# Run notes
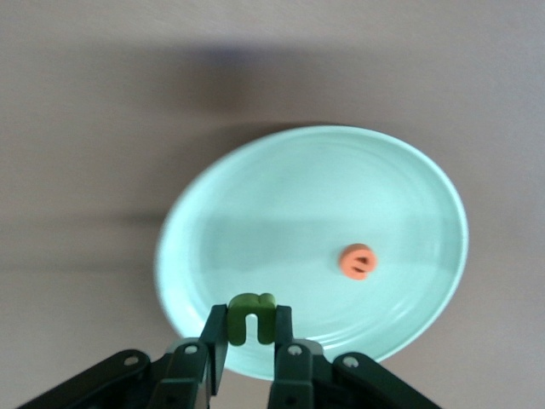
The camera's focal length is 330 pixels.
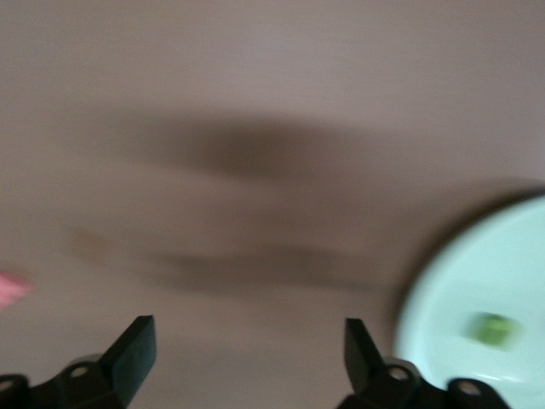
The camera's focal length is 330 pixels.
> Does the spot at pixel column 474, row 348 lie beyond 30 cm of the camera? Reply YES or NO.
NO.
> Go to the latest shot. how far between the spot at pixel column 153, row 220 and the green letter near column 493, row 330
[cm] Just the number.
25.0
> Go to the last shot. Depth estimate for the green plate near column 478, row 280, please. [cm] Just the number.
22.3
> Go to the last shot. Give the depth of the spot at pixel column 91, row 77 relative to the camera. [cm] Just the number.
19.7
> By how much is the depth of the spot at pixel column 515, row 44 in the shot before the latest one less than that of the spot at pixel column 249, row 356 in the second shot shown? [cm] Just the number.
7.1
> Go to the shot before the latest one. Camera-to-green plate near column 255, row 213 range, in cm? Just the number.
21.3
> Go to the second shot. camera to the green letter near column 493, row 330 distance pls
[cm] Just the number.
23.2
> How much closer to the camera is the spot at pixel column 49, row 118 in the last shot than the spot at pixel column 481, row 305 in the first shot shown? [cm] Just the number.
6.6
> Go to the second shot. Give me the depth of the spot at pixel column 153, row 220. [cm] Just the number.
22.3
